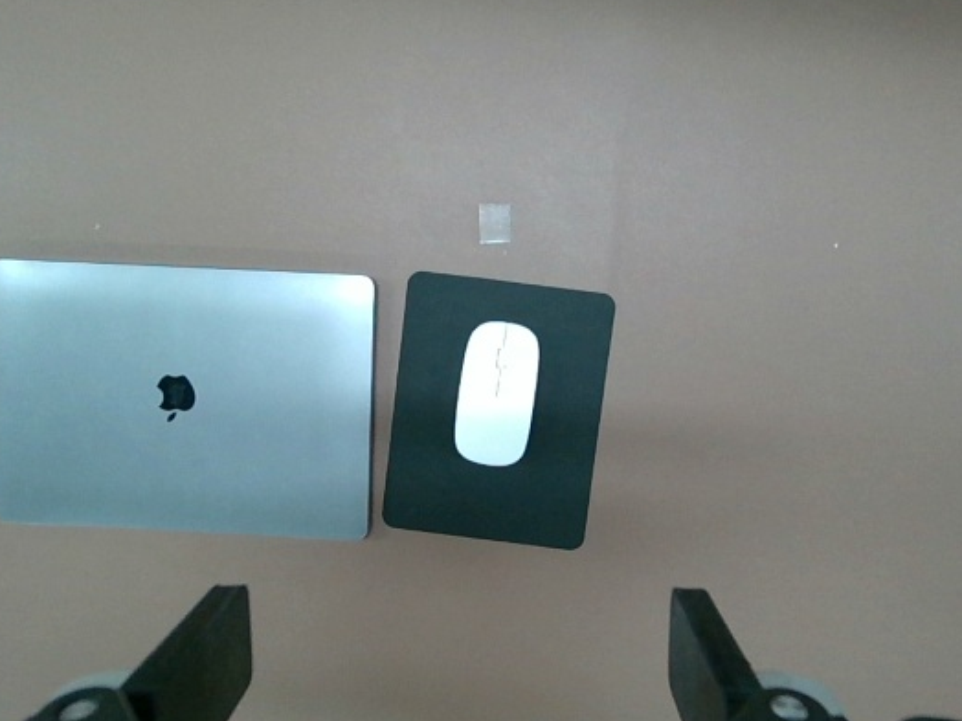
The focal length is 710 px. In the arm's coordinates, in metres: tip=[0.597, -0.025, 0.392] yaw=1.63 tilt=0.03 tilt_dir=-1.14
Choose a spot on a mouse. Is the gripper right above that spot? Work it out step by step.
Mouse: pixel (498, 369)
Going straight down, the gripper lands at: (510, 364)
Offset right in the image ≈ -0.010 m
Offset up in the image ≈ -0.003 m
Image right, in the arm's axes = (cos(yaw), sin(yaw)) = (cos(1.63), sin(1.63)) = (-0.059, 0.998)
Image up, in the arm's axes = (-sin(yaw), cos(yaw)) = (-0.998, -0.059)
Move = offset right × image right + offset up × image up = -0.010 × (-0.059, 0.998) + (-0.003) × (-0.998, -0.059) = (0.004, -0.010) m
Target = tip + move = (0.597, -0.025) + (0.004, -0.010) = (0.601, -0.035) m
Distance to move = √(0.004² + (-0.010)²) = 0.011 m
Lined up (within 0.02 m)? 0.011 < 0.02, so yes
